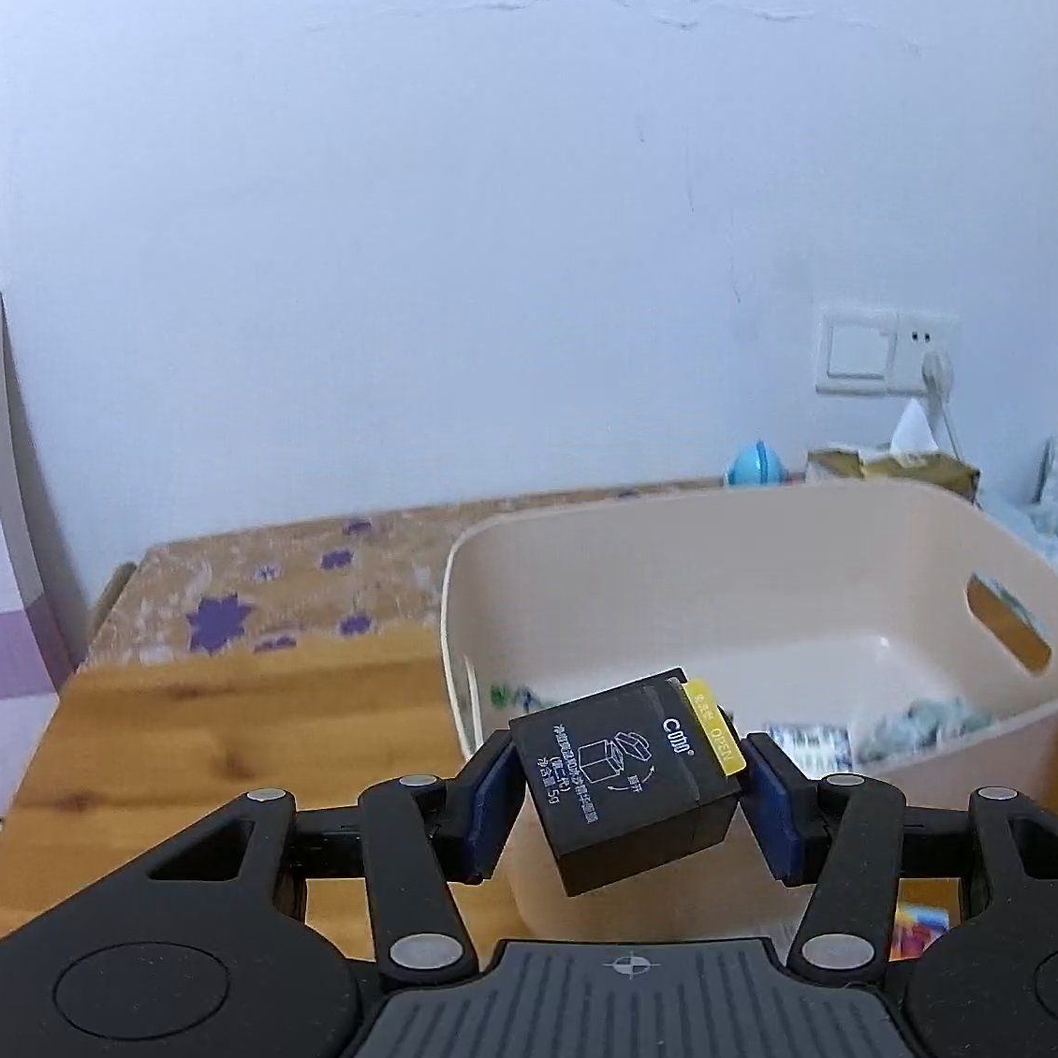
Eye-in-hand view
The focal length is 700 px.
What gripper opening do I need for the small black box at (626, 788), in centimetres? I'd estimate 4.0 centimetres.
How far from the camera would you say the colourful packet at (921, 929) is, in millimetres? 256 millimetres or so.
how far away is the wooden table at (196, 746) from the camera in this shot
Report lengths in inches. The camera is 14.3 inches from the wooden table at (196, 746).
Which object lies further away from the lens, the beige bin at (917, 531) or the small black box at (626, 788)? The beige bin sits farther back.
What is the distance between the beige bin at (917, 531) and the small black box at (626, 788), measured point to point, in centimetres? Around 34.8 centimetres, point to point.
